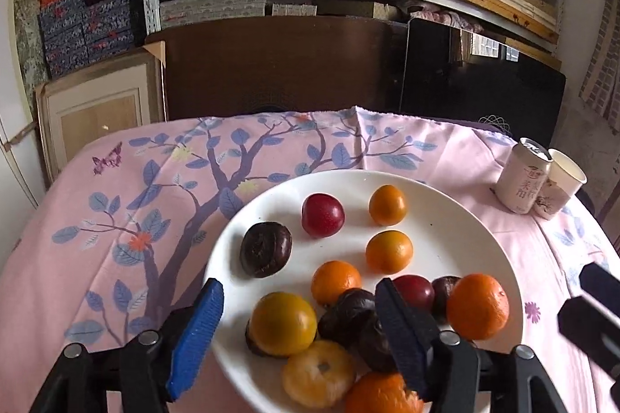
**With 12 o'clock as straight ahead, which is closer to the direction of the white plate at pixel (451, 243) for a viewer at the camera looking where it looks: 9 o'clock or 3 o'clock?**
3 o'clock

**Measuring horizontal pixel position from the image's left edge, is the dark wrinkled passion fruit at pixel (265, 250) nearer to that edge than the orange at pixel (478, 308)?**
yes

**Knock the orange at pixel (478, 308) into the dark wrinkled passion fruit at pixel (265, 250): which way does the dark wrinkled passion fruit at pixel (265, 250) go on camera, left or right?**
left

